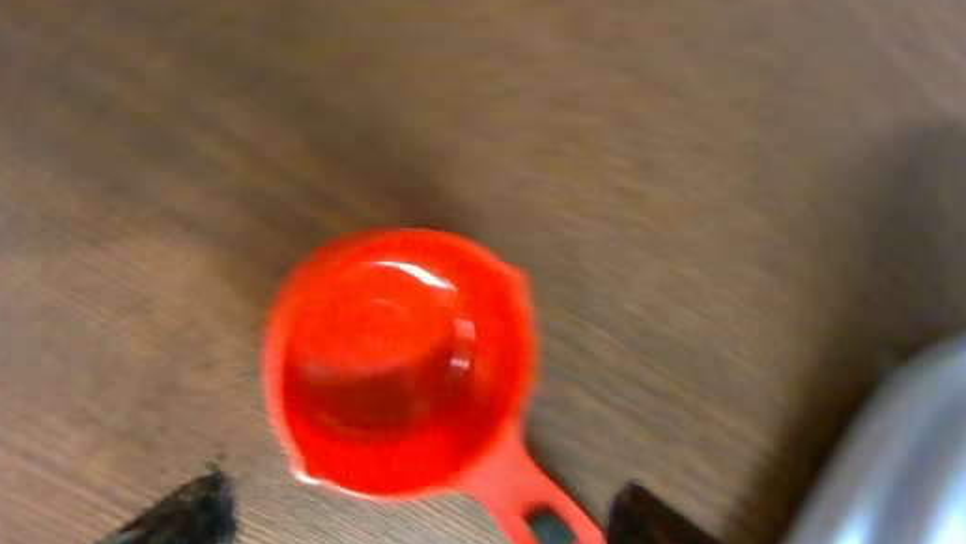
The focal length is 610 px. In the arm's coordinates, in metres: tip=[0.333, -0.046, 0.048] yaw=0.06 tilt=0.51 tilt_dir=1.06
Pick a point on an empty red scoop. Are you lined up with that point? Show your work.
Empty red scoop: at (402, 363)
Going straight down, the gripper lands at: (364, 436)
Error right in the picture ≈ 0.011 m
Error up in the picture ≈ 0.016 m
Picture right, in the arm's axes = (cos(yaw), sin(yaw)) = (cos(0.06), sin(0.06)) = (0.998, 0.060)
Picture up, in the arm's axes = (-sin(yaw), cos(yaw)) = (-0.060, 0.998)
Move = error right × picture right + error up × picture up = 0.011 × (0.998, 0.060) + 0.016 × (-0.060, 0.998) = (0.010, 0.017) m
New position = tip + move = (0.333, -0.046) + (0.010, 0.017) = (0.343, -0.029) m
Distance to move = √(0.010² + 0.017²) = 0.01972 m
Lined up (within 0.02 m)? 0.01972 < 0.02, so yes
